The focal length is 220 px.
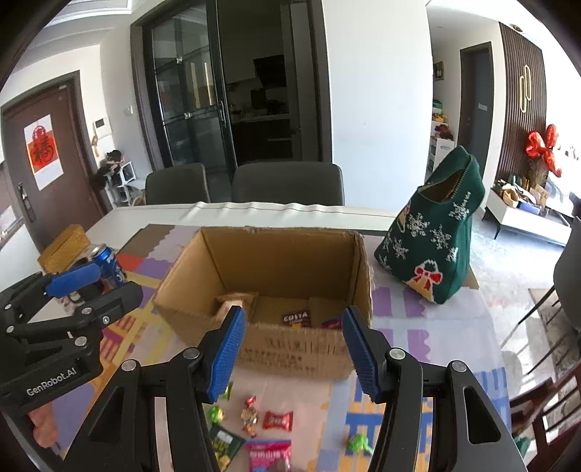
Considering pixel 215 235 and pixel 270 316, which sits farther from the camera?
pixel 270 316

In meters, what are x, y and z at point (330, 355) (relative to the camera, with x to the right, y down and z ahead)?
(0.036, 0.103, 0.201)

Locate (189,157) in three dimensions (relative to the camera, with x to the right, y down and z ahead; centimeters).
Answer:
(-88.4, -78.5, 163.0)

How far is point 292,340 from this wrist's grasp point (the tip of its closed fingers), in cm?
7.5

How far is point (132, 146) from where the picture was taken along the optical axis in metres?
1.491

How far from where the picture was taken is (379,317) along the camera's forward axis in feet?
1.122

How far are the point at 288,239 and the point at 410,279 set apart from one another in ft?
0.737

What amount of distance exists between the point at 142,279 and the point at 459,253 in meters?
0.661

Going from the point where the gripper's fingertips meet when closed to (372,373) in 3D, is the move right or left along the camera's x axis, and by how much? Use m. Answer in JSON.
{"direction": "right", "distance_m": 0.028}

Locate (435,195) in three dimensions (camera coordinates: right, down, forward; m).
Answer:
(0.221, -0.086, 0.291)

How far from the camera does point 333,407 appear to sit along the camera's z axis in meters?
0.238

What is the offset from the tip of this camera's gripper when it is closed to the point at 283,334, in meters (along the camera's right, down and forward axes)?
(-0.011, 0.037, 0.056)

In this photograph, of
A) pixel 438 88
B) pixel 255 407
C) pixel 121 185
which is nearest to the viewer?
pixel 255 407

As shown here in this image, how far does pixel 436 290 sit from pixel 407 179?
1.144 m

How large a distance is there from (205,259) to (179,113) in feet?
5.617

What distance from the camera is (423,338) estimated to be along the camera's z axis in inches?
11.65

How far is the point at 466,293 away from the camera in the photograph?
34.4 centimetres

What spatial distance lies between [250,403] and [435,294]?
0.328 metres

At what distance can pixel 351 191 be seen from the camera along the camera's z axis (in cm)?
137.1

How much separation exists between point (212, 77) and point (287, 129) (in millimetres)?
1928

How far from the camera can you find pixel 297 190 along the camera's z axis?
0.682m

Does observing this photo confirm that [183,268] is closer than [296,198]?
Yes

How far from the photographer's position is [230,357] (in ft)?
0.291

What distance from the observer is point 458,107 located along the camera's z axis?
2.007 metres

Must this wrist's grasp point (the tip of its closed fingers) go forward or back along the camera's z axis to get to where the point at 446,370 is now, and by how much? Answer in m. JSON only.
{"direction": "back", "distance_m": 0.066}

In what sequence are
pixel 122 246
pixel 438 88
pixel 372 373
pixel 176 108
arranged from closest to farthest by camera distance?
pixel 372 373 < pixel 122 246 < pixel 176 108 < pixel 438 88
